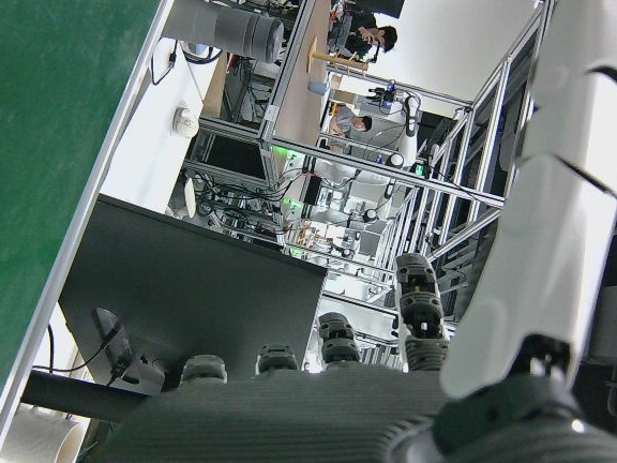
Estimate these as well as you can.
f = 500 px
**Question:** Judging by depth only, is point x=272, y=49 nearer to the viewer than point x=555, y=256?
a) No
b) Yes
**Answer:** a

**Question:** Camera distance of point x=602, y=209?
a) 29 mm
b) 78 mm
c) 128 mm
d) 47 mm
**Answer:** b

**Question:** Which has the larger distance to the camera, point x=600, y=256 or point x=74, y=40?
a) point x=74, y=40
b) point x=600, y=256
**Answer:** a

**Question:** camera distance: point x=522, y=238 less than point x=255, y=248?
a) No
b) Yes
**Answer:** b

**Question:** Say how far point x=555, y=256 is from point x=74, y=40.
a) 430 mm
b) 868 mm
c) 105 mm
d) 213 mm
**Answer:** d

